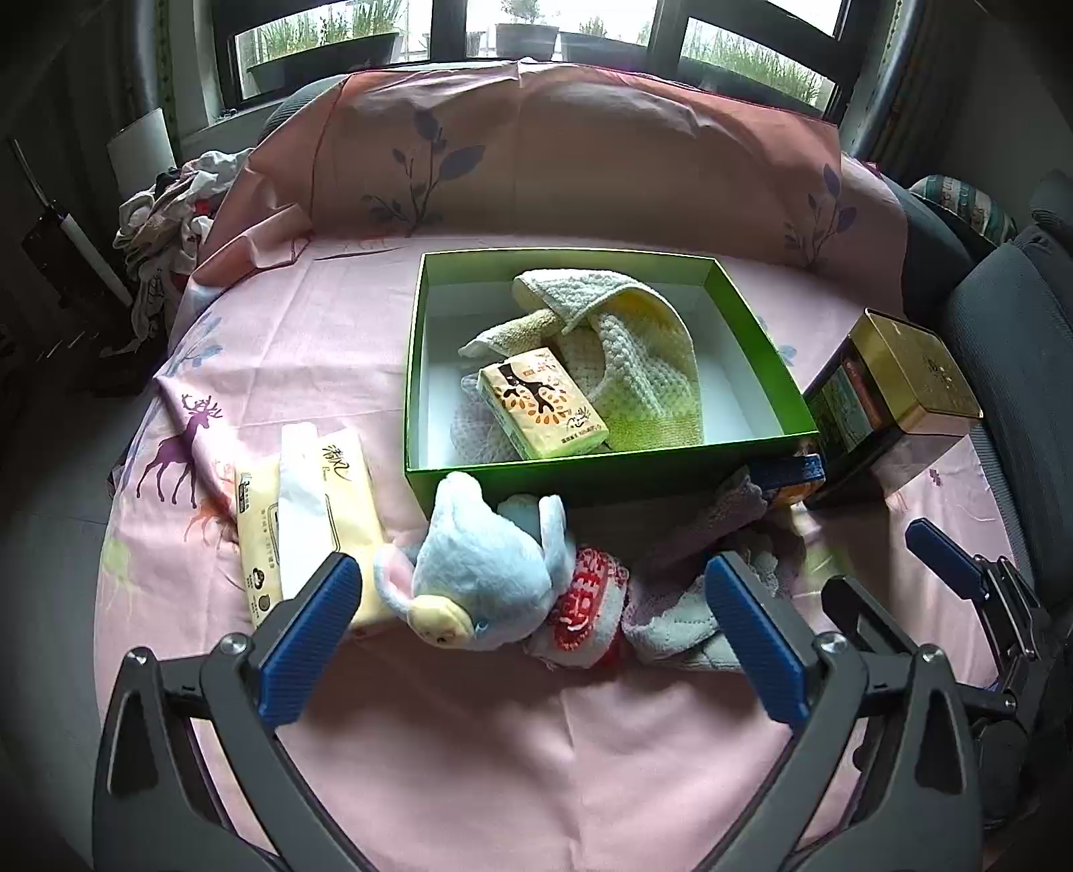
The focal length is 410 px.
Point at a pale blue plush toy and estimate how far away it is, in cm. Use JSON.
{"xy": [482, 585], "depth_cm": 15.2}
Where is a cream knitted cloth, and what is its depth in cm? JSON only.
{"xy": [620, 337], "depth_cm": 25.5}
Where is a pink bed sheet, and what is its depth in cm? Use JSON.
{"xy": [497, 761], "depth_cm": 17.6}
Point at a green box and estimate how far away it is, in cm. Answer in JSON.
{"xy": [754, 407], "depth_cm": 31.0}
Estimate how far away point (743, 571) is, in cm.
9.3
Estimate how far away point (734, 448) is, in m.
0.230
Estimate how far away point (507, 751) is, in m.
0.180
